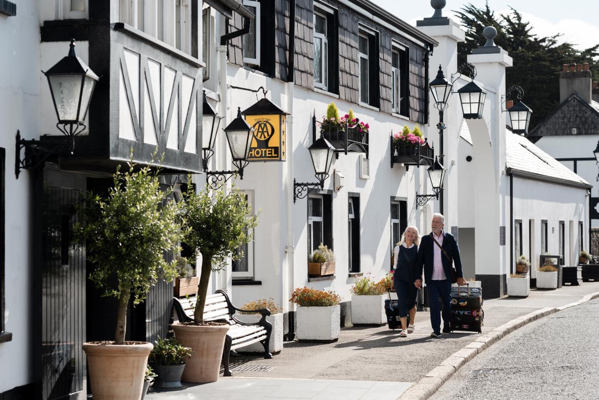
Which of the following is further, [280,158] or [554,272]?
[554,272]

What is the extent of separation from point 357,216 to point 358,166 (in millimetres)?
976

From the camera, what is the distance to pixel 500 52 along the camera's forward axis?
29.5m

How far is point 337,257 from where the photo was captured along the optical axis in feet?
56.7

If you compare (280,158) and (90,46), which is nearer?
(90,46)

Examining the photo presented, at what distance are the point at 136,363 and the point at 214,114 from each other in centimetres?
405

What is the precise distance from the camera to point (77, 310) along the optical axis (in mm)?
8703

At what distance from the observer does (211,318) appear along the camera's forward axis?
11.5 metres

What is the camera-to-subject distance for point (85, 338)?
351 inches

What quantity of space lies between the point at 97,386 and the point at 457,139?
1808 cm

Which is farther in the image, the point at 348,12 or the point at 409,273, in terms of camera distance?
the point at 348,12

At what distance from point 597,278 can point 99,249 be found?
31.1 meters

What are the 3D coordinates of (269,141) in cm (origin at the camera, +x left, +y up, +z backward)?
(43, 83, -1322)

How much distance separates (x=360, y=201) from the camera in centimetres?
1839

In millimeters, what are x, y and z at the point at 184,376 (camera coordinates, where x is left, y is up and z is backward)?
(1285, -1957, -10312)

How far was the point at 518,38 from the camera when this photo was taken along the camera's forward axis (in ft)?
180

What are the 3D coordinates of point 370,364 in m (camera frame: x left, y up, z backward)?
(-0.91, -2.10, -11.84)

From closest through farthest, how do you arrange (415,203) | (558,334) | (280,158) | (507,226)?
(280,158), (558,334), (415,203), (507,226)

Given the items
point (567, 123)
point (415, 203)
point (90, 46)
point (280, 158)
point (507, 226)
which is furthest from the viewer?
point (567, 123)

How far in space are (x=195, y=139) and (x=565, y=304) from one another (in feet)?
51.9

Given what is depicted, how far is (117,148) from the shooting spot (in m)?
7.97

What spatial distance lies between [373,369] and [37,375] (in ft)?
15.4

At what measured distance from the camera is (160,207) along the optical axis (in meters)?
10.7
